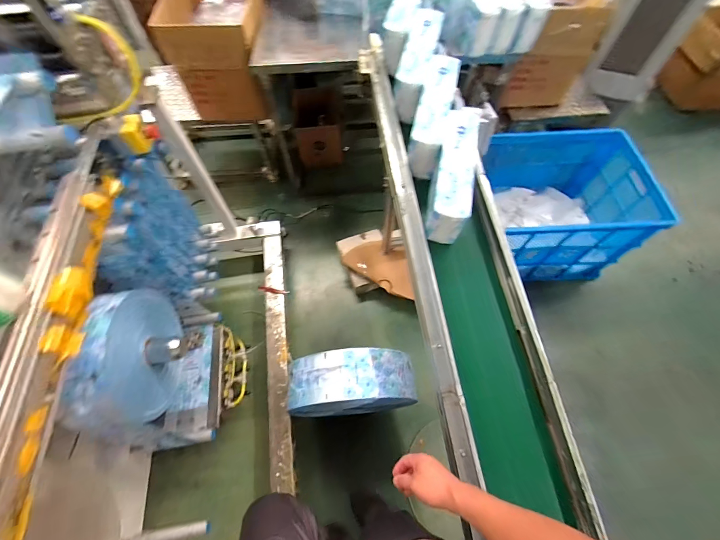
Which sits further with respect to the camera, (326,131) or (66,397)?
(326,131)

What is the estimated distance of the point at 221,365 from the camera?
4.304 ft

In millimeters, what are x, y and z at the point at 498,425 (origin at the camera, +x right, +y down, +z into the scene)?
(357, 399, 818)

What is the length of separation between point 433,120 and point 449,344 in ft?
2.019

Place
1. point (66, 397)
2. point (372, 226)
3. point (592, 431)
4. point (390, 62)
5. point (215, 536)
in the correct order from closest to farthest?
1. point (66, 397)
2. point (390, 62)
3. point (215, 536)
4. point (592, 431)
5. point (372, 226)

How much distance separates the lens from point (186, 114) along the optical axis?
67.42 inches

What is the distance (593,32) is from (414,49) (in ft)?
2.940

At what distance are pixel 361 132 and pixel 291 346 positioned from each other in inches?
51.89

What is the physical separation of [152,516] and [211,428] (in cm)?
49.9

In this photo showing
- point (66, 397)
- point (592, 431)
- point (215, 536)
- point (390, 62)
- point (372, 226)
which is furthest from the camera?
point (372, 226)

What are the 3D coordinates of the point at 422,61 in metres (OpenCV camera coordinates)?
(0.191, -0.641, 0.977)

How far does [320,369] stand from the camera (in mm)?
1051

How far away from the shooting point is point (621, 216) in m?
1.540

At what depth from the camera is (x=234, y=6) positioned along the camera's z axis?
1598 mm

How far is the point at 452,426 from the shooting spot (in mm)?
777

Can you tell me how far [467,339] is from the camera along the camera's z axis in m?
0.884

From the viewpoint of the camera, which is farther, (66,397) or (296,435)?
(296,435)

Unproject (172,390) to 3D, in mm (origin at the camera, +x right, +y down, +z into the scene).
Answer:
(-597, 383, 1001)

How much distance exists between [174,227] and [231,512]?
3.739ft

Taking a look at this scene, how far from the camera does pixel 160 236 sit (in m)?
1.063

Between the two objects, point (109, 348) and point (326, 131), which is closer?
point (109, 348)

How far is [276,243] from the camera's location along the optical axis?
1.622m

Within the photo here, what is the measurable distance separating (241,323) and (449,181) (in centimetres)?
126.0
